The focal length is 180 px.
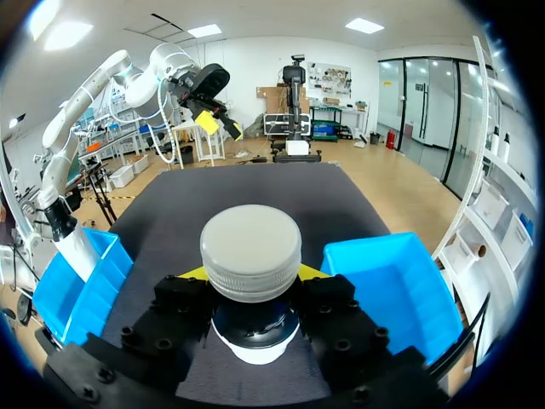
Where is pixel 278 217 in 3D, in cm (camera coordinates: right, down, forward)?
(0.7, 0.8, 8.1)

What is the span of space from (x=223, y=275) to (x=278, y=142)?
9.777 ft

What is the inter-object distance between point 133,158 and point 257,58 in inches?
135.43

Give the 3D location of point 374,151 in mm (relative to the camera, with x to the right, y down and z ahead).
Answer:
(2315, -1000, 3132)

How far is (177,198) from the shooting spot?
1.526 feet

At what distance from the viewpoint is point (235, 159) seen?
9.207 ft

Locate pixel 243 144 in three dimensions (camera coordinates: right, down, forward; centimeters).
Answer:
(-39.3, -110.8, 350.7)

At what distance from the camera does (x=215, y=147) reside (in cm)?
303.1

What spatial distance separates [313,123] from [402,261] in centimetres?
390.7

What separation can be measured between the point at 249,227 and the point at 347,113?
4794 mm

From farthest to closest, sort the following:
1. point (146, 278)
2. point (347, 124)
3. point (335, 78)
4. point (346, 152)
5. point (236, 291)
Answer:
point (347, 124) > point (335, 78) > point (346, 152) > point (146, 278) > point (236, 291)

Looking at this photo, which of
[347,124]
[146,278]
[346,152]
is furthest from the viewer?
[347,124]

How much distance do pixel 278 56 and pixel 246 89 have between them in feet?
3.681

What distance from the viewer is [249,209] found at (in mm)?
85

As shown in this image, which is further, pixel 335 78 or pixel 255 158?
pixel 335 78

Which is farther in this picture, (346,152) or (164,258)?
(346,152)

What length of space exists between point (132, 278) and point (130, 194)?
239.8 cm

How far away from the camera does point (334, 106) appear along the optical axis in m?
3.607

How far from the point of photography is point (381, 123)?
372.4 centimetres

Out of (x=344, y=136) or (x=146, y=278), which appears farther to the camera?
(x=344, y=136)

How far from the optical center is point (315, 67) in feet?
10.893

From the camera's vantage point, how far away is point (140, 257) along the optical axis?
0.936 feet

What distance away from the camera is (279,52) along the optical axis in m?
3.133
